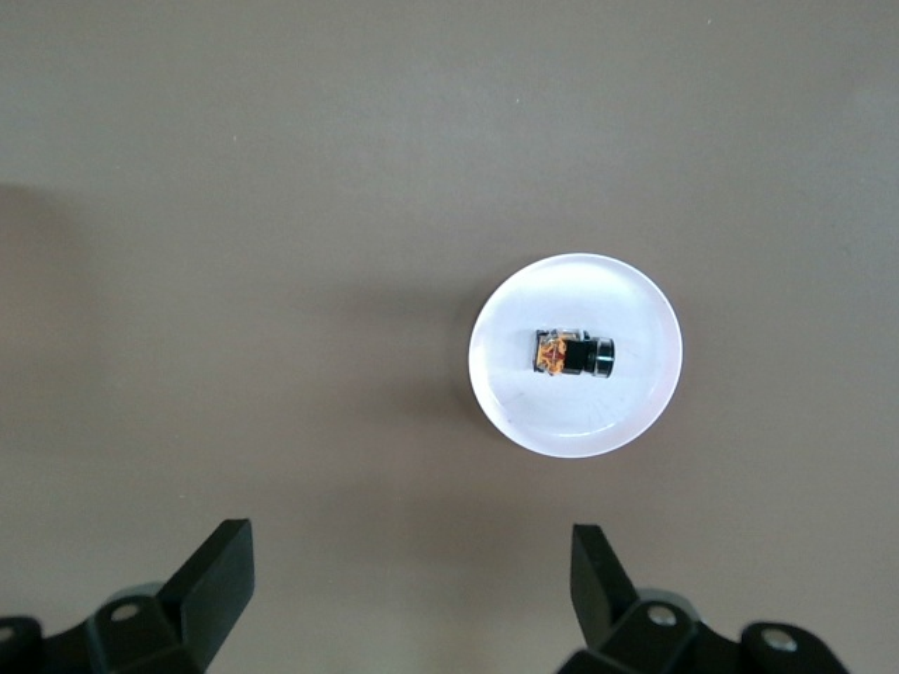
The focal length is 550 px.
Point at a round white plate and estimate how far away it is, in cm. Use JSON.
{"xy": [563, 414], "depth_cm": 49.7}
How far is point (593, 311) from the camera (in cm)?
47.2
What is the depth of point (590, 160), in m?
0.449
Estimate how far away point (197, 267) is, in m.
0.483
